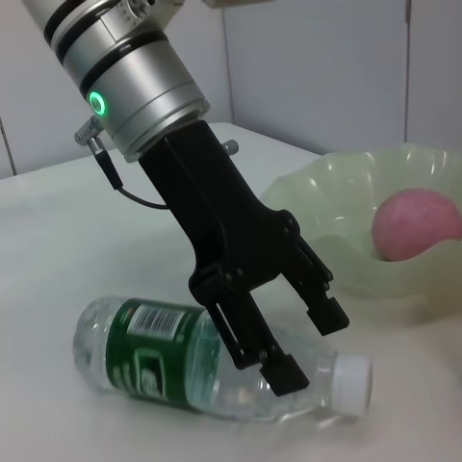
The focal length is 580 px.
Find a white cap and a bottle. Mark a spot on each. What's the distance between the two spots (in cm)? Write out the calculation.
White cap: at (351, 382), depth ≈ 32.5 cm
Bottle: at (151, 350), depth ≈ 35.0 cm
Difference in the image plane ≈ 11.2 cm
Depth difference = 35.0 - 32.5 = 2.5 cm
Straight-line distance = √(difference in the image plane² + depth difference²) = √(11.2² + 2.5²) = 11.5 cm
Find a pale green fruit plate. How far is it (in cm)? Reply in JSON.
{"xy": [332, 196], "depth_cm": 54.9}
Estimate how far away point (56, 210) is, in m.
0.703
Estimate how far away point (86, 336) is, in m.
0.382
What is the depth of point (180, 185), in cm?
29.4
